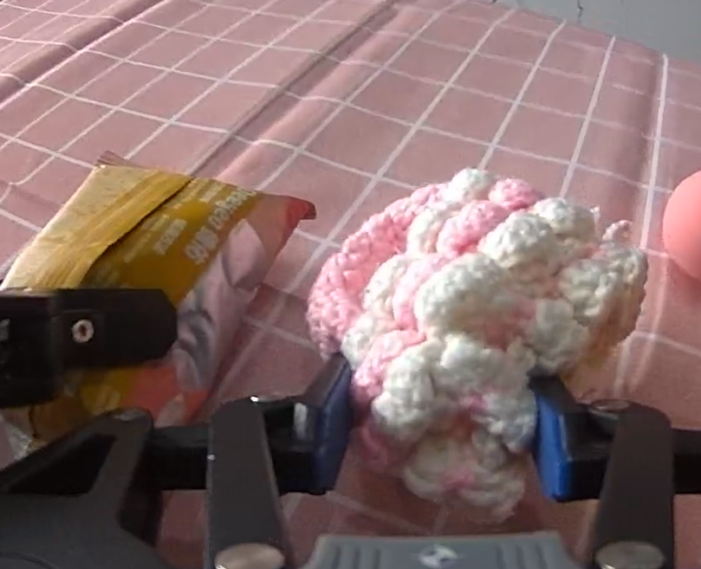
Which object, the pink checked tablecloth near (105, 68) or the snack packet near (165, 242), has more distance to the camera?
My answer is the pink checked tablecloth.
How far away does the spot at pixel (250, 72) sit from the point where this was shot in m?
0.347 m, roughly.
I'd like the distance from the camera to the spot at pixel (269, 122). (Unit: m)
Close to 0.306 m.
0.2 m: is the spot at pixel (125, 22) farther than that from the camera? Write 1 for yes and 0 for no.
1
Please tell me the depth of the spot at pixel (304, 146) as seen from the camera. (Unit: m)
Maybe 0.288 m.
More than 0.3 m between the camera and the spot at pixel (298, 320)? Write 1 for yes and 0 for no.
0
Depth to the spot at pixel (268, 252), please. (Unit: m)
Maybe 0.208 m.
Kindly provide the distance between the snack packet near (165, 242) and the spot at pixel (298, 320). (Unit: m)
About 0.057 m.
